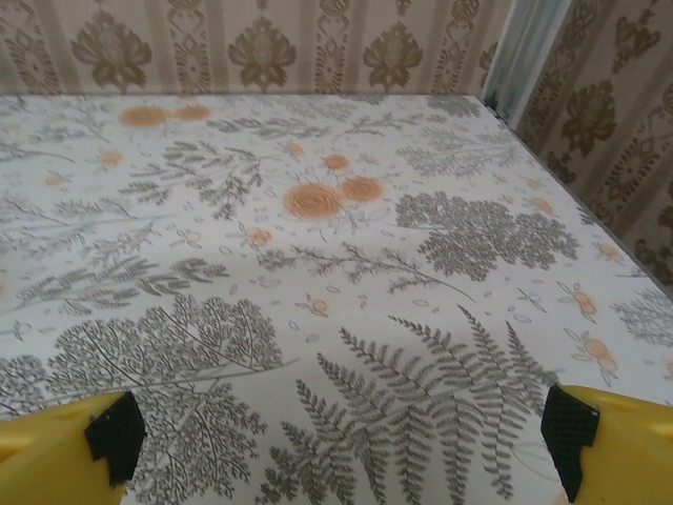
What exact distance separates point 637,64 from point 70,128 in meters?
0.476

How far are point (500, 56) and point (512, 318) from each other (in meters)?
0.363

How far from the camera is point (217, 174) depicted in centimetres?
30.7

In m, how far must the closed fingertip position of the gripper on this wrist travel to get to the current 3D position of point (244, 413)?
0.107

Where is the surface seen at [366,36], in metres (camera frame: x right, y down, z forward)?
(0.028, -0.225, 0.425)

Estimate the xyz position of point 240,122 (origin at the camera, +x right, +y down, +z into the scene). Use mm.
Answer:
(-88, -115, 363)

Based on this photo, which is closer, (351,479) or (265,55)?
(351,479)

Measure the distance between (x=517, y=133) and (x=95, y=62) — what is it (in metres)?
0.469

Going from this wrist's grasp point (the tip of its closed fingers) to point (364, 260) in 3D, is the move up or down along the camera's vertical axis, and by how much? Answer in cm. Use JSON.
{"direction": "up", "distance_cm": 3.0}

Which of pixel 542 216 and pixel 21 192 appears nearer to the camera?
pixel 21 192

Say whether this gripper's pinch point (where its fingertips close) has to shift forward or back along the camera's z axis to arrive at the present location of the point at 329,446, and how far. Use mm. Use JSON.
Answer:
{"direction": "forward", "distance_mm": 84}

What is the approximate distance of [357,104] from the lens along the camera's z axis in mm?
413

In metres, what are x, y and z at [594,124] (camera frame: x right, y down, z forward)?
(0.246, -0.123, 0.392)

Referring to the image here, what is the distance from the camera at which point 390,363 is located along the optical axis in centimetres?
21.0

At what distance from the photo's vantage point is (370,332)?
222 millimetres

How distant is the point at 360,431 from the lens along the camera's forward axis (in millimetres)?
183

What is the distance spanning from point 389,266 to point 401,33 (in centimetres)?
29.8

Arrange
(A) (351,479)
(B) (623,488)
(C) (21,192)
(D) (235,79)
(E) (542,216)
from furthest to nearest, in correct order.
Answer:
1. (D) (235,79)
2. (E) (542,216)
3. (C) (21,192)
4. (A) (351,479)
5. (B) (623,488)

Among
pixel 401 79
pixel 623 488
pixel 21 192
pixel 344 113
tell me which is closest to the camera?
pixel 623 488

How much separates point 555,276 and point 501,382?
0.098 meters

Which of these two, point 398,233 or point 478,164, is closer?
point 398,233

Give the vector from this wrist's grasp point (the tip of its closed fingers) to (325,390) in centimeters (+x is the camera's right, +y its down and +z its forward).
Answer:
(-0.8, 3.0, 10.2)

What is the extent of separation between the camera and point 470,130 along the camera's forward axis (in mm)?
400

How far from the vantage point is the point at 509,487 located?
0.173 m

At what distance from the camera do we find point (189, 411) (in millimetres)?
182

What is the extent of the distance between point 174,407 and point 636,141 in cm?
40.7

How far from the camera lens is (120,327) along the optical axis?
0.208 meters
